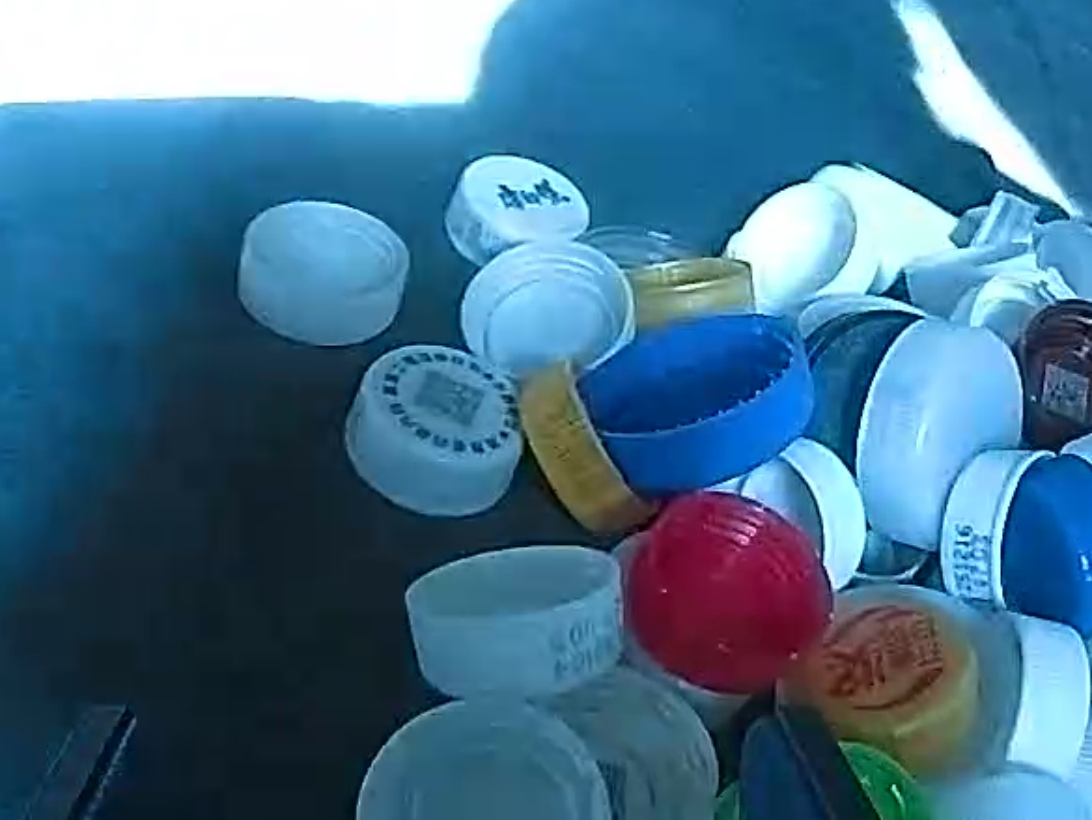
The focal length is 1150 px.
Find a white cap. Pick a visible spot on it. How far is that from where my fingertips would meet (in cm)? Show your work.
Where the fingertips would meet: at (433, 742), depth: about 13.1 cm
White cap: at (316, 268), depth: about 20.6 cm
Ahead = object depth - fingertip depth = 20.6 - 13.1 = 7.5 cm
Right of the fingertips: about -2.1 cm
Down from the fingertips: about -6.7 cm
Straight-line distance = sqrt(ahead^2 + right^2 + down^2) = sqrt(7.5^2 + (-2.1)^2 + (-6.7)^2) = 10.3 cm
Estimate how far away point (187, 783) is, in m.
0.143
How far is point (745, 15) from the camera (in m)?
0.374
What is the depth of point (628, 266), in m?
0.225
